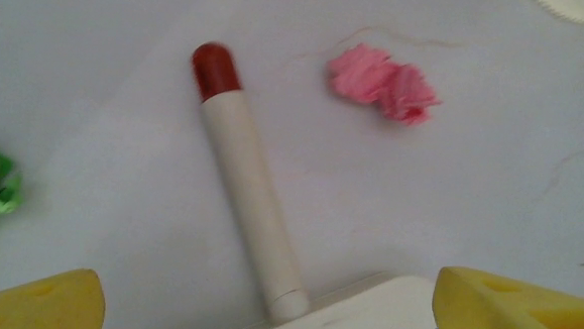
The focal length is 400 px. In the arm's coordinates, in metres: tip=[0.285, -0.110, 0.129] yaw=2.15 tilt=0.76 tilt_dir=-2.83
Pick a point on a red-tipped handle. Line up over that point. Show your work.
Red-tipped handle: pixel (242, 173)
Spot straight below the gripper: (214, 270)
Gap right in the image ≈ 0.012 m
Gap up in the image ≈ 0.047 m
Image right, in the arm's axes = (cos(yaw), sin(yaw)) = (cos(2.15), sin(2.15)) = (-0.547, 0.837)
Image up, in the arm's axes = (-sin(yaw), cos(yaw)) = (-0.837, -0.547)
Move = gap right * image right + gap up * image up = 0.012 * (-0.547, 0.837) + 0.047 * (-0.837, -0.547) = (-0.046, -0.016) m
Goal = tip + move = (0.285, -0.110) + (-0.046, -0.016) = (0.239, -0.126) m
Length of the move = sqrt((-0.046)^2 + (-0.016)^2) = 0.049 m
Lined up already (within 0.02 m)? 0.049 >= 0.02, so no
